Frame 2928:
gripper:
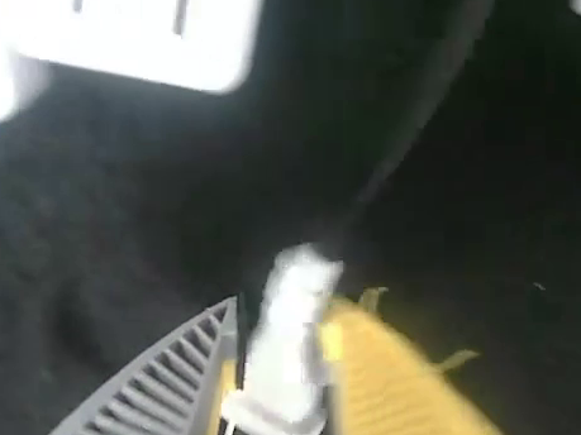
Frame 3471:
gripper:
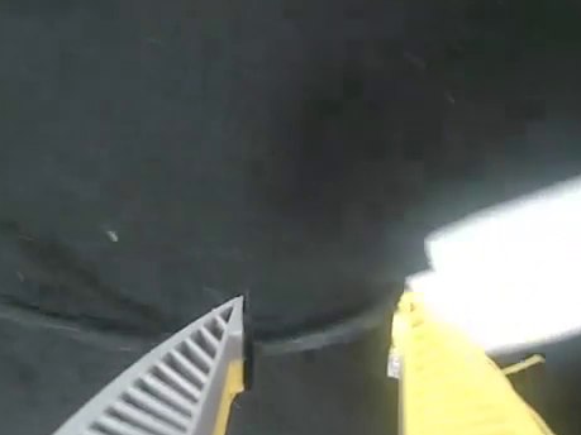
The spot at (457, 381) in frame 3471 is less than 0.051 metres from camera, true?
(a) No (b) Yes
(a)
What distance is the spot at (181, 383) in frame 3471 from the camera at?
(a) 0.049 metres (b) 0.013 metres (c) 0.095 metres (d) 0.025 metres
(c)
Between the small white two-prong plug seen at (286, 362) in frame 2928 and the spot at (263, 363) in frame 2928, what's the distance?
0.005 metres
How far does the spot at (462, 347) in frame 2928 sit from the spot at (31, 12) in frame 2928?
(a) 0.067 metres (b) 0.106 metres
(b)
